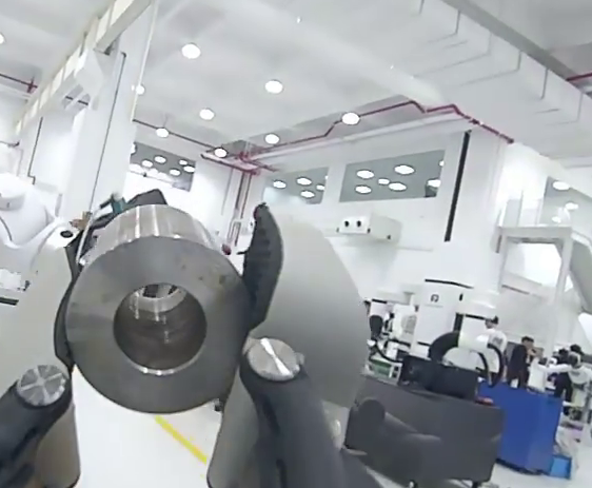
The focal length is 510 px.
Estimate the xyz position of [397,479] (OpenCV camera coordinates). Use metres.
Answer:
(0.616, 1.473, 3.391)

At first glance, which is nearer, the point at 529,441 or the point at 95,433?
the point at 95,433

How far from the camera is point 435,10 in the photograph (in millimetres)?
5000

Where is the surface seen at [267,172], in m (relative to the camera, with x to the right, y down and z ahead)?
(-0.498, -1.133, 8.206)

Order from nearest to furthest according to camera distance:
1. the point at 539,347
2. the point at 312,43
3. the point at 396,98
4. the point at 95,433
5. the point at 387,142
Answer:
1. the point at 95,433
2. the point at 312,43
3. the point at 539,347
4. the point at 396,98
5. the point at 387,142

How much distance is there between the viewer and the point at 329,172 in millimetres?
8123

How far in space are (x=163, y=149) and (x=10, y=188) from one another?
716.1 cm

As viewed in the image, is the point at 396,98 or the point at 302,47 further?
the point at 396,98

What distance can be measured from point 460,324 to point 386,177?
14.430 ft

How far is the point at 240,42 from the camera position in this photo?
596.2 cm

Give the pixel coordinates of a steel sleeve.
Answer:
[153, 325]

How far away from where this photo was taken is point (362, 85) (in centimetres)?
673.6

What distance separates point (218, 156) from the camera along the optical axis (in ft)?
25.161

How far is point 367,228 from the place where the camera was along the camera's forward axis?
7.593 meters

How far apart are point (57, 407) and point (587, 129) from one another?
7.194m

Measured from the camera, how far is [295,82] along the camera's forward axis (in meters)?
6.822

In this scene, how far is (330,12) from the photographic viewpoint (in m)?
4.977

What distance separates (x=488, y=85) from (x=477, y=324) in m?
3.169
